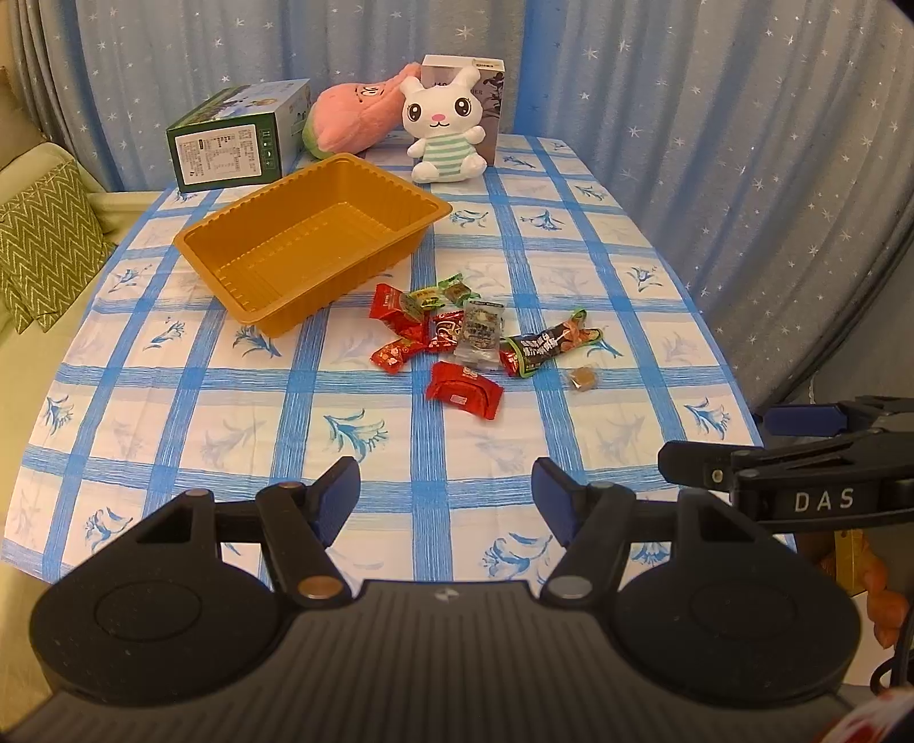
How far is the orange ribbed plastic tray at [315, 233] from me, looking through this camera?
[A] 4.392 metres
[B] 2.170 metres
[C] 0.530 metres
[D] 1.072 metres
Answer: C
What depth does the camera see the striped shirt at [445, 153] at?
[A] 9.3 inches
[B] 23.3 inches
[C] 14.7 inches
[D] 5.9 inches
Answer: B
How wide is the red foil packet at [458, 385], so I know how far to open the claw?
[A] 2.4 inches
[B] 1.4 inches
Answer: B
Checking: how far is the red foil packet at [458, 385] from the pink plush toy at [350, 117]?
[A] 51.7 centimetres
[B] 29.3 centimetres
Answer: A
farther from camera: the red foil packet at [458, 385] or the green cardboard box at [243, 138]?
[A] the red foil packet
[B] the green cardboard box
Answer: B
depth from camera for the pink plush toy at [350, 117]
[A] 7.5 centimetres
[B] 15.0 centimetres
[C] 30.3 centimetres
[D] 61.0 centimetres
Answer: D
